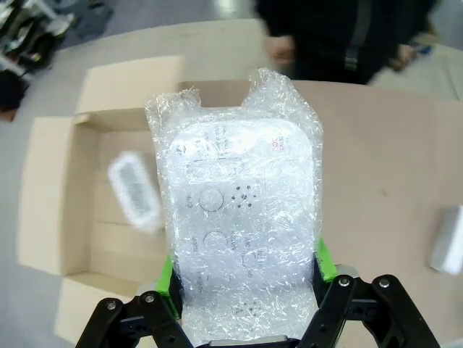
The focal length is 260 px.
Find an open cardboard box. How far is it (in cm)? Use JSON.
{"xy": [51, 188], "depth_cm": 46.3}
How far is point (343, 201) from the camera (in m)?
0.481
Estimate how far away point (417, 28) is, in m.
0.442
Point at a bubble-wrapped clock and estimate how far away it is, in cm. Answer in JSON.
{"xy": [235, 210], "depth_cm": 11.6}
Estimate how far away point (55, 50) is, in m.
1.931
